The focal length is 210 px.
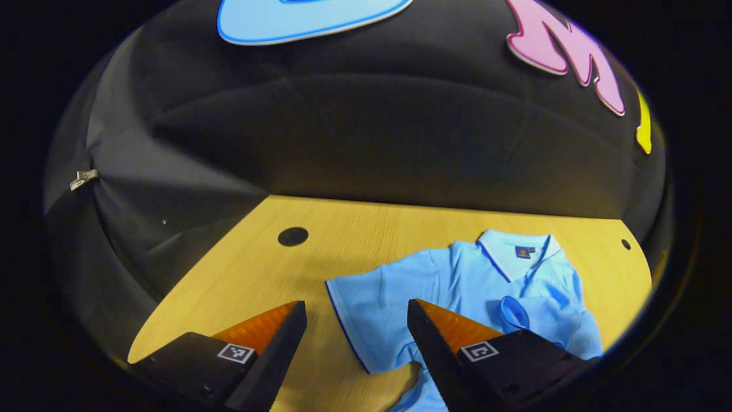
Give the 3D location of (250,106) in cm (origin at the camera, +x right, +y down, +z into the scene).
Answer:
(-18.2, -18.3, 26.5)

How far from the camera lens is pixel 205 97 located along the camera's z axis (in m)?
0.240

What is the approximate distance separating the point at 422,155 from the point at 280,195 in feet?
1.069

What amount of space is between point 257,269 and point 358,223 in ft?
0.655

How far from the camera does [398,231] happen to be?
0.363 meters

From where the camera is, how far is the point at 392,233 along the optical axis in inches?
14.15

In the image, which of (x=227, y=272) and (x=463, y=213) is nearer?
(x=227, y=272)

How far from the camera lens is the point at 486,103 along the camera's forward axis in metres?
0.231

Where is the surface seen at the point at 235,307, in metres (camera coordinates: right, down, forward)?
(-0.176, 0.159, 0.216)

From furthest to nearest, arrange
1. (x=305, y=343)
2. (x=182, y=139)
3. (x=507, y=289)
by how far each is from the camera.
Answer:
(x=182, y=139) > (x=507, y=289) > (x=305, y=343)

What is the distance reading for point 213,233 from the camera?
41.9 cm

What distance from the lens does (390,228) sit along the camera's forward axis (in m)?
0.370

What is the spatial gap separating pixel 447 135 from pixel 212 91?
0.399 meters

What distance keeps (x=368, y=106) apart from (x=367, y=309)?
0.996 feet

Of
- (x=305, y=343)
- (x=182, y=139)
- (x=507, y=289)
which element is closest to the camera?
(x=305, y=343)

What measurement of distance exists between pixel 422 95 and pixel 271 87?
0.220m

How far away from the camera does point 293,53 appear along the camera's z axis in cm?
20.4

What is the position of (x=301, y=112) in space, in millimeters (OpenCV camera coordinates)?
(-96, -162, 282)

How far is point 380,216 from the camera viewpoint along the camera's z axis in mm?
401

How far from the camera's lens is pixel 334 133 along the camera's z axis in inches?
12.26

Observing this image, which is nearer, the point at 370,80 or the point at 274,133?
the point at 370,80

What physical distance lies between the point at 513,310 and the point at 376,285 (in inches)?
7.49

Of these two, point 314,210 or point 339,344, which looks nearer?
point 339,344
